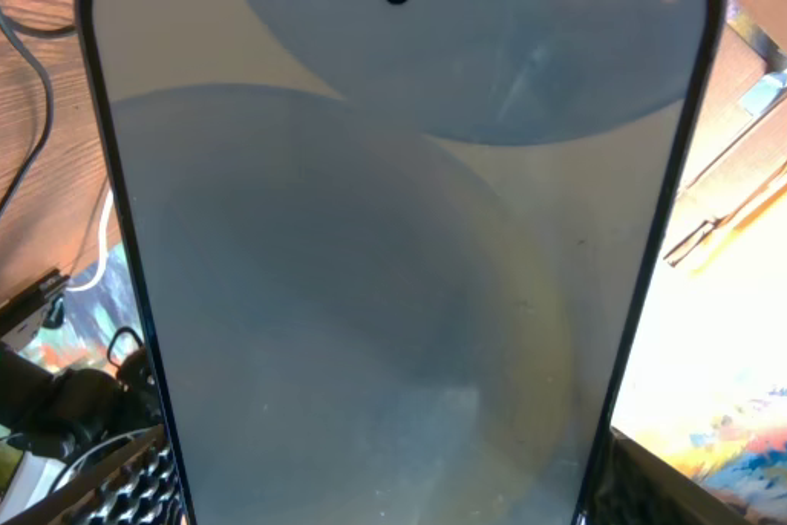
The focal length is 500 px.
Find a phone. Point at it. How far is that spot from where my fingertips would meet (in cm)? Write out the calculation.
Where the fingertips would meet: at (362, 452), depth ≈ 9.5 cm
Phone: at (394, 161), depth ≈ 6.6 cm
Forward = object depth - fingertip depth = 6.6 - 9.5 = -2.9 cm
Right of the fingertips ≈ 0.5 cm
Down from the fingertips ≈ -4.9 cm
Distance = √(forward² + right² + down²) = √((-2.9)² + 0.5² + (-4.9)²) = 5.7 cm
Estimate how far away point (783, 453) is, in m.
1.124
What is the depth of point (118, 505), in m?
0.067
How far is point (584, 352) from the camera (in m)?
0.075
